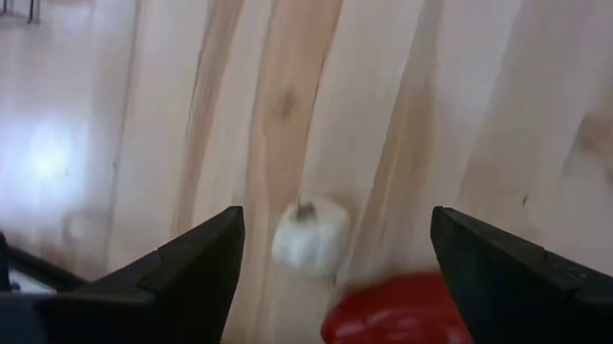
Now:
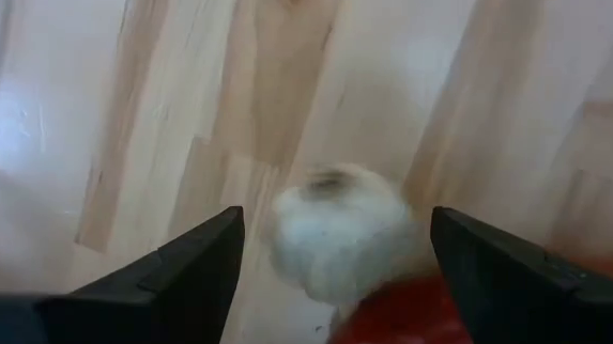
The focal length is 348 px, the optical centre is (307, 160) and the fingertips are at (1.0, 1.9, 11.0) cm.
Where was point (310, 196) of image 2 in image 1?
[296, 217]
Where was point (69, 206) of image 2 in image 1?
[160, 237]
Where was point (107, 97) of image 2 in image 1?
[181, 172]
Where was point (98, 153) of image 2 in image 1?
[177, 203]
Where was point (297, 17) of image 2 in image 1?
[288, 124]
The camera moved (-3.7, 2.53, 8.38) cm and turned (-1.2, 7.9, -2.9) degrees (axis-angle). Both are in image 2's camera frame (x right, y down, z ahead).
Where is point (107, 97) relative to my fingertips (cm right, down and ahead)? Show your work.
Same point in image 1: (181, 172)
Lens distortion: small
With the camera's turn undone = (181, 172) rotated by (1.2, -7.9, 2.9) degrees = (123, 157)
Parallax in y = 157 - 97 = 60 px
Pixels from centre = 157 - 160 = -3 px
Depth = (focal length * move down - pixels from centre * move ahead) / parallax = (348 * 2.53 - (-3) * 8.38) / 60 = (880.44 - (-25.14)) / 60 = 905.58 / 60 = 15.1 cm
Right of the camera = (x - centre x) * depth / focal length = (107 - 307) * 15.1 / 348 = -8.7 cm
Down from the camera = (y - centre y) * depth / focal length = (97 - 160) * 15.1 / 348 = -2.7 cm
From the fingertips = (right, down, depth) - fingertips = (-8.7, -2.7, 15.1) - (1.0, 1.9, 11.0) = (-9.7, -4.6, 4.1) cm
If I closed now, would that point be between the fingertips? no
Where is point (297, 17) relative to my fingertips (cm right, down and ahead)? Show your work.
Same point in image 1: (288, 124)
Lens distortion: small
With the camera's turn undone = (288, 124) rotated by (1.2, -7.9, 2.9) degrees = (241, 114)
Parallax in y = 114 - 17 = 97 px
Pixels from centre = 114 - 160 = -46 px
Depth = (focal length * move down - pixels from centre * move ahead) / parallax = (348 * 2.53 - (-46) * 8.38) / 97 = (880.44 - (-385.48)) / 97 = 1265.92 / 97 = 13.1 cm
Right of the camera = (x - centre x) * depth / focal length = (297 - 307) * 13.1 / 348 = -0.4 cm
Down from the camera = (y - centre y) * depth / focal length = (17 - 160) * 13.1 / 348 = -5.4 cm
From the fingertips = (right, down, depth) - fingertips = (-0.4, -5.4, 13.1) - (1.0, 1.9, 11.0) = (-1.4, -7.3, 2.1) cm
If I closed now, would that point be between the fingertips? no
